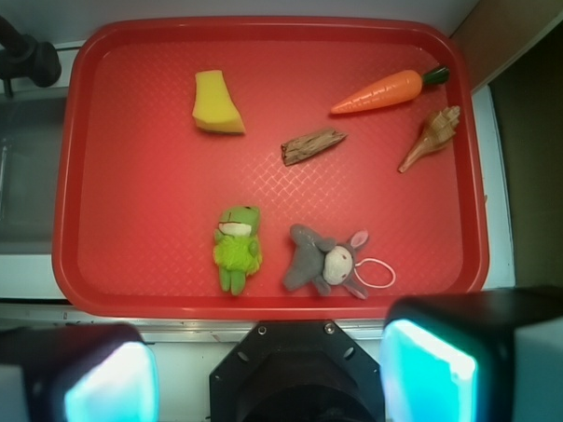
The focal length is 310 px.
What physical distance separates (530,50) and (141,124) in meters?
0.383

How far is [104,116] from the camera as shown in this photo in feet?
0.988

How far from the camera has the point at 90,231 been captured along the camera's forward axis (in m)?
0.284

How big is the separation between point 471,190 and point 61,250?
0.390 metres

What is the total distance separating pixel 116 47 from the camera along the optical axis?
0.311m

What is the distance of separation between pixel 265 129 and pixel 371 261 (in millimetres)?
164

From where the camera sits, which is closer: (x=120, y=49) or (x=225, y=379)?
(x=225, y=379)

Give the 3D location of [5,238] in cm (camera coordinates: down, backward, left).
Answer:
(2.9, -29.1, 28.9)

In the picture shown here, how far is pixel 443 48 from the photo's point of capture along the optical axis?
0.315 m

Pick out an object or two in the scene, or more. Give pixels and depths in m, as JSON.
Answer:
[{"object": "tray", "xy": [90, 271], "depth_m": 0.279}, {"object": "carrot", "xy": [380, 91], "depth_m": 0.300}]

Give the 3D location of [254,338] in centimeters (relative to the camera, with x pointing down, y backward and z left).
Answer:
(10.9, -25.8, 2.3)

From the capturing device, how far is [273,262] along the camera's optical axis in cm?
28.7

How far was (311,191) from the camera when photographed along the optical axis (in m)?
0.298

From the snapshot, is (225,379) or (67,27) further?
(67,27)

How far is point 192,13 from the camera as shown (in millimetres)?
302

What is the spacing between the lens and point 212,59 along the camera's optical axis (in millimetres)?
314

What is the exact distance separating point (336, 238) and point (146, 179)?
19.2 centimetres
